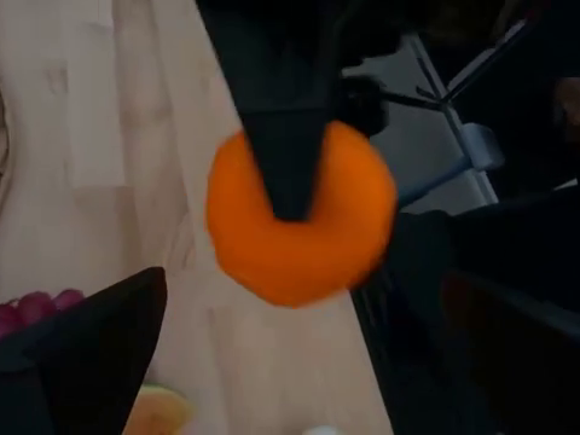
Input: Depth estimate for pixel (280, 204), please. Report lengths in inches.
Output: 5.3 inches.
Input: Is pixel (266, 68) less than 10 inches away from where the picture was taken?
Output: Yes.
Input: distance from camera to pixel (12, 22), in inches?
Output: Close to 13.6 inches.
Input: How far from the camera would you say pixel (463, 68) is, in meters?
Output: The depth is 2.461 meters.
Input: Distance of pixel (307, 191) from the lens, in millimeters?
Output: Estimated at 133 millimeters.
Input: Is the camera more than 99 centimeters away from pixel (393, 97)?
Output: Yes.
